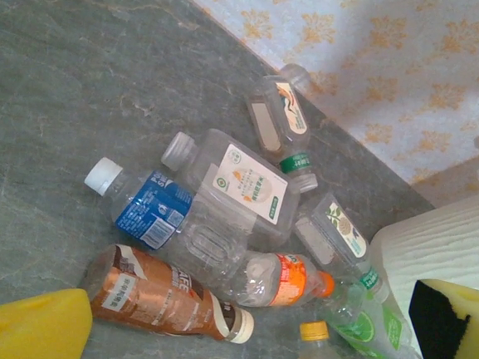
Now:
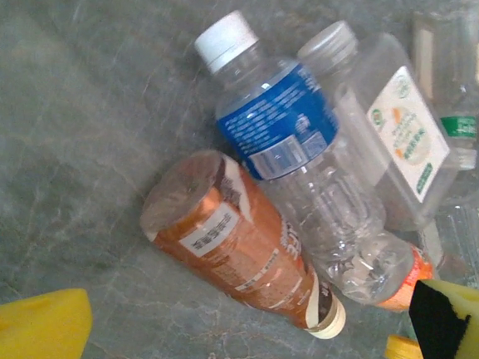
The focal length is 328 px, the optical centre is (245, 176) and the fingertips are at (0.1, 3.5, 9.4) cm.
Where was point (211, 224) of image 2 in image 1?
[117, 288]
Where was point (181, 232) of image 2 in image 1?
[101, 299]
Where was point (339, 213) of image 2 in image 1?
[210, 252]
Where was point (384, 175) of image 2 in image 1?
[240, 216]
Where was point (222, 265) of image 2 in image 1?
[135, 311]
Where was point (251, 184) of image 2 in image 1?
[143, 255]
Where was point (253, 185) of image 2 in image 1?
[144, 256]
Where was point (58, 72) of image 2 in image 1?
[0, 231]
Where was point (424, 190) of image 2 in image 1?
[276, 215]
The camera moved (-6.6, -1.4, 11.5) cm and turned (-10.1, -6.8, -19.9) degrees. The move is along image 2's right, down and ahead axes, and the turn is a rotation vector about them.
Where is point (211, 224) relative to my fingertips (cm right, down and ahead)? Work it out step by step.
Match in image 1: (117, 288)
Lens distortion: small
With the camera's turn undone = (117, 288) rotated by (10.1, 6.8, 19.9) degrees = (144, 185)
Disparity in x = 144 − 211 = -67 px
Pixels from centre = 144 − 245 = -101 px
Depth = (focal length × move right − pixels from centre × move ahead) ÷ disparity = (328 × (-6.6) − (-101) × 11.5) ÷ (-67) = (-2164.8 − (-1161.5)) ÷ (-67) = -1003.3 ÷ (-67) = 15.0 cm
Right of the camera = (x − centre x) × depth ÷ focal length = (211 − 245) × 15.0 ÷ 328 = -1.6 cm
Down from the camera = (y − centre y) × depth ÷ focal length = (224 − 176) × 15.0 ÷ 328 = 2.2 cm
From the fingertips = (right, down, depth) − fingertips = (-1.6, 2.2, 15.0) − (0.1, 3.5, 9.4) = (-1.7, -1.3, 5.6) cm
Between the fingers? no
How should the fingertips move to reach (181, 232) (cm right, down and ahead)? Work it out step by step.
Match in image 1: (101, 299)
Lens distortion: small
With the camera's turn undone = (101, 299) rotated by (10.1, 6.8, 19.9) degrees = (128, 189)
Disparity in x = 128 − 181 = -53 px
Pixels from centre = 128 − 245 = -117 px
Depth = (focal length × move right − pixels from centre × move ahead) ÷ disparity = (328 × (-6.6) − (-117) × 11.5) ÷ (-53) = (-2164.8 − (-1345.5)) ÷ (-53) = -819.3 ÷ (-53) = 15.5 cm
Right of the camera = (x − centre x) × depth ÷ focal length = (181 − 245) × 15.5 ÷ 328 = -3.0 cm
Down from the camera = (y − centre y) × depth ÷ focal length = (232 − 176) × 15.5 ÷ 328 = 2.6 cm
From the fingertips = (right, down, depth) − fingertips = (-3.0, 2.6, 15.5) − (0.1, 3.5, 9.4) = (-3.1, -0.9, 6.1) cm
Between the fingers? no
